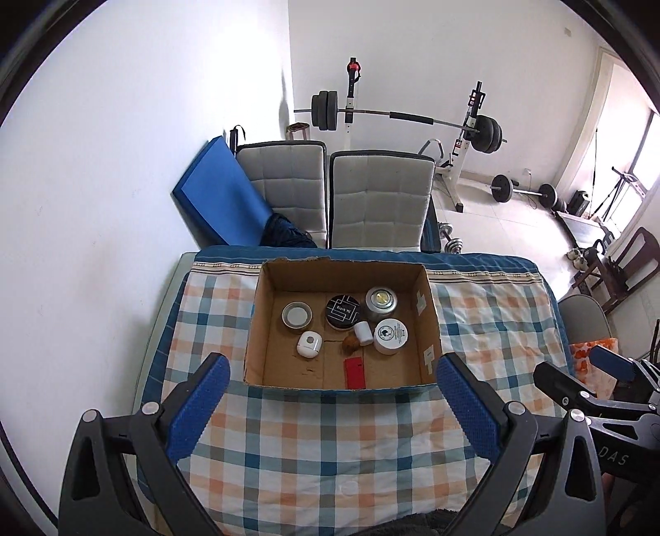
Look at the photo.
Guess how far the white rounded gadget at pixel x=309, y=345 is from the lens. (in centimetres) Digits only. 45.5
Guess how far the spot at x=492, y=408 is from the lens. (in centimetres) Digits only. 6.5
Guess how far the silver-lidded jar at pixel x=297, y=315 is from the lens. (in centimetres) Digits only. 48.9
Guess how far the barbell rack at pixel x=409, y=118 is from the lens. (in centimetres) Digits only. 143.6
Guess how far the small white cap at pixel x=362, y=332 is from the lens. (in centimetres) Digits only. 47.0
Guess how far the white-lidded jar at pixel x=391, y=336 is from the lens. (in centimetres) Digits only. 45.2
